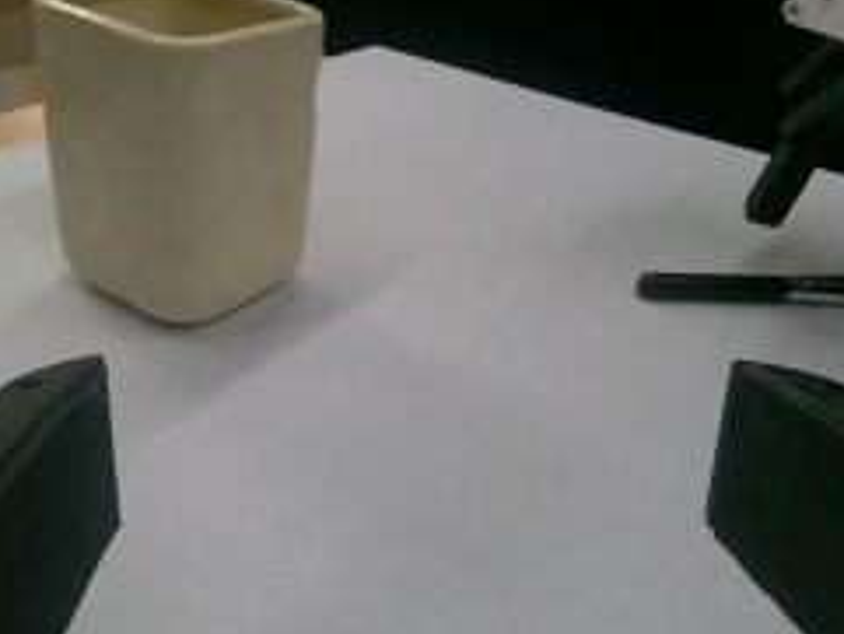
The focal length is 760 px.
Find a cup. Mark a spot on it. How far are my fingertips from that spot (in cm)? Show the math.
Where the fingertips would meet: at (403, 406), depth ≈ 11.2 cm
Cup: at (180, 50), depth ≈ 23.1 cm
Forward = object depth − fingertip depth = 23.1 − 11.2 = 11.9 cm
Right of the fingertips ≈ -5.7 cm
Down from the fingertips ≈ -10.6 cm
Distance = √(forward² + right² + down²) = √(11.9² + (-5.7)² + (-10.6)²) = 16.9 cm
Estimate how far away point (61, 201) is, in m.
0.289
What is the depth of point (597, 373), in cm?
30.3
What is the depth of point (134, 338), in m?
0.292
